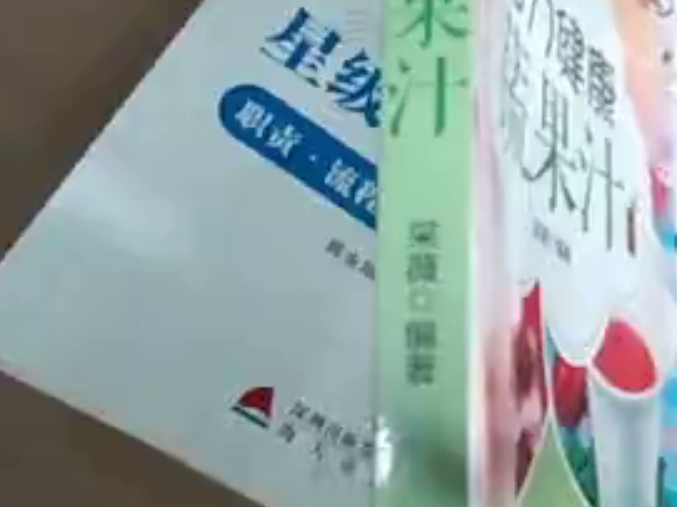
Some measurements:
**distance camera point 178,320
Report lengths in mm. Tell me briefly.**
Looks like 238 millimeters.

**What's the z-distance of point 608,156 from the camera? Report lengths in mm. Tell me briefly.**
The camera is 213 millimeters from point 608,156.

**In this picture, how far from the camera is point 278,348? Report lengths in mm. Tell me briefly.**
241 millimeters, roughly.

